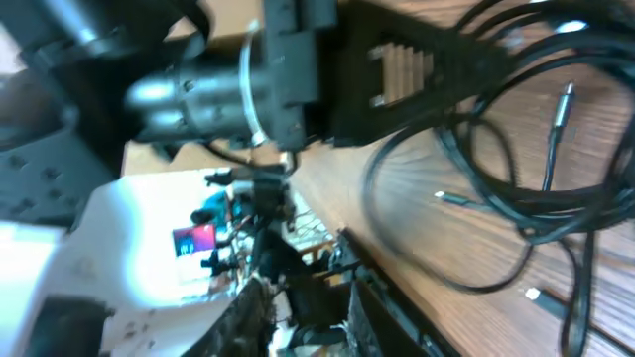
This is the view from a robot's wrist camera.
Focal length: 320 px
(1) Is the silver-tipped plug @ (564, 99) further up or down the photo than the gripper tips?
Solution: The silver-tipped plug @ (564, 99) is further up in the photo.
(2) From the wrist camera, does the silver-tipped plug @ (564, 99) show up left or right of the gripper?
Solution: The silver-tipped plug @ (564, 99)? right.
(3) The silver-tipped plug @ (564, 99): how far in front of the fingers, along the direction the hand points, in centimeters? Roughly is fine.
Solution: Close to 16 cm.
